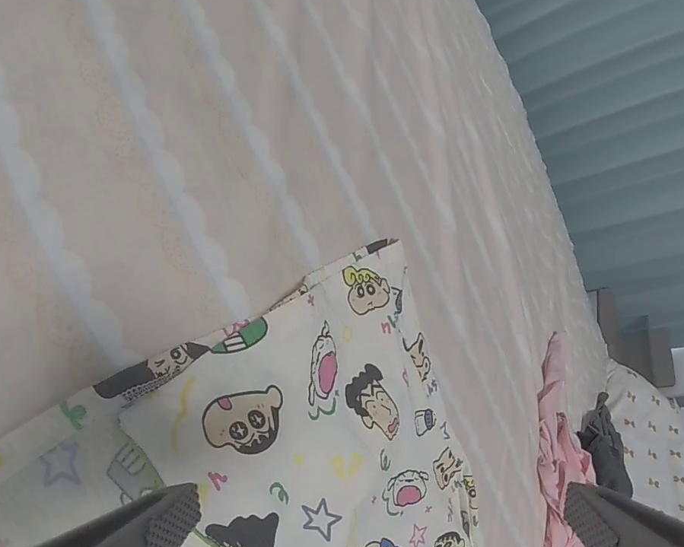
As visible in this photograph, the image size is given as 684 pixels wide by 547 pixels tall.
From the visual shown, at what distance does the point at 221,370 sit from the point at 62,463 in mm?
95

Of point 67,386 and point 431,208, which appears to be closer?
point 67,386

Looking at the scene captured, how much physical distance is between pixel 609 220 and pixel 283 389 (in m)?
1.478

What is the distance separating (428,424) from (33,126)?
1.217ft

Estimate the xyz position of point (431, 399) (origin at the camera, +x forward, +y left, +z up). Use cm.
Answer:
(35.9, -8.5, -12.1)

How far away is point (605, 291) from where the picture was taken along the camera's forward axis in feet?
4.946

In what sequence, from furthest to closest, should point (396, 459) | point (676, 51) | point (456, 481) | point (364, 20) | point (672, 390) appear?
point (672, 390) → point (676, 51) → point (364, 20) → point (456, 481) → point (396, 459)

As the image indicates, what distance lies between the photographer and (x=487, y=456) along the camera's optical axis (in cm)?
43.1

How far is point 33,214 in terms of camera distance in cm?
16.4

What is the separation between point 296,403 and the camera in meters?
0.237

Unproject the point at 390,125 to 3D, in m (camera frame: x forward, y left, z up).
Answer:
(0.417, -0.051, 0.162)

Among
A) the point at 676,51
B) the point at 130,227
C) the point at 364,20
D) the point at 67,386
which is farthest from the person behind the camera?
the point at 676,51

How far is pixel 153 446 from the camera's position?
177mm

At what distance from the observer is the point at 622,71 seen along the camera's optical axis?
979 mm

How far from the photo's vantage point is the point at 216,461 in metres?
0.197

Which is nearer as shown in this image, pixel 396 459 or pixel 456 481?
pixel 396 459

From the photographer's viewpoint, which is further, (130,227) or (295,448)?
(295,448)

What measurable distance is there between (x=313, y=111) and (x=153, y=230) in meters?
0.181

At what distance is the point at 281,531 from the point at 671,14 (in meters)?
1.488

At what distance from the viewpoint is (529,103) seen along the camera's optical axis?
1.191 meters

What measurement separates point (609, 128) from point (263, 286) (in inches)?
53.17

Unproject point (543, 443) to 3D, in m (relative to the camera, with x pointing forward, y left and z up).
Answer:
(0.579, -0.338, -0.287)

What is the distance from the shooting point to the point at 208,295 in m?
0.226
